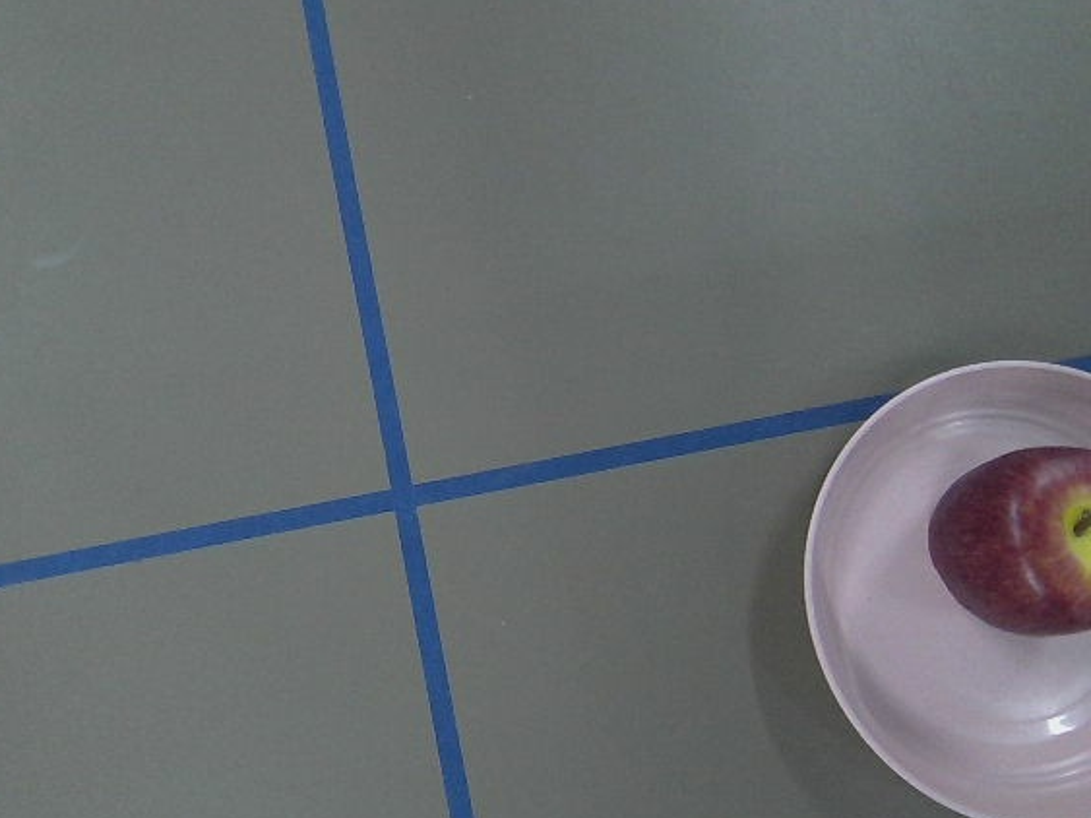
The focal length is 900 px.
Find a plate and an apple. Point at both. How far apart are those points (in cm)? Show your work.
Plate: pixel (900, 652), depth ~ 40.1 cm
Apple: pixel (1020, 539), depth ~ 34.3 cm
Difference in the image plane ~ 5.8 cm
Depth difference = 40.1 - 34.3 = 5.8 cm
Total distance = sqrt(difference in the image plane**2 + depth difference**2) = sqrt(5.8**2 + 5.8**2) = 8.2 cm
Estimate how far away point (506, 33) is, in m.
0.442
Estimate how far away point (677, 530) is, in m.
0.412
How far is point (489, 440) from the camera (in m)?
0.417
